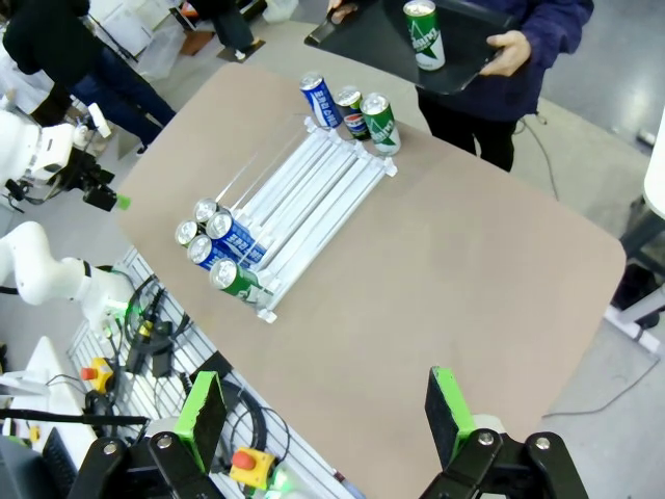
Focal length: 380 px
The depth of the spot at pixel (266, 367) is 664 mm.
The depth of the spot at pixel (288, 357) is 658 mm.
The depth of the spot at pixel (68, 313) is 2283 mm.
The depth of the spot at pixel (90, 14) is 2696 mm.
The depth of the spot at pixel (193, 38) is 2952 mm.
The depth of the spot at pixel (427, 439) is 536 mm.
